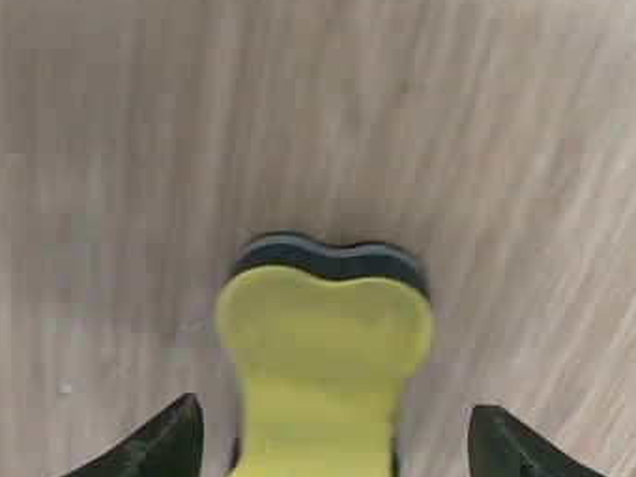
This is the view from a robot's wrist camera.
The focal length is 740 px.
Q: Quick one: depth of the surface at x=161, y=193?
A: 14.4 cm
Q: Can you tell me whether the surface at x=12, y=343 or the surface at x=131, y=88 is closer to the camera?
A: The surface at x=131, y=88
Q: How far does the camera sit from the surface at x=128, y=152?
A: 14.0 cm
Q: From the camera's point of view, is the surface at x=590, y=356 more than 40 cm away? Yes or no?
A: No
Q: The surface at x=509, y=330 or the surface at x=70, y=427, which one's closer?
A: The surface at x=509, y=330
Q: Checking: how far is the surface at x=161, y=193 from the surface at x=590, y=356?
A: 9.6 cm
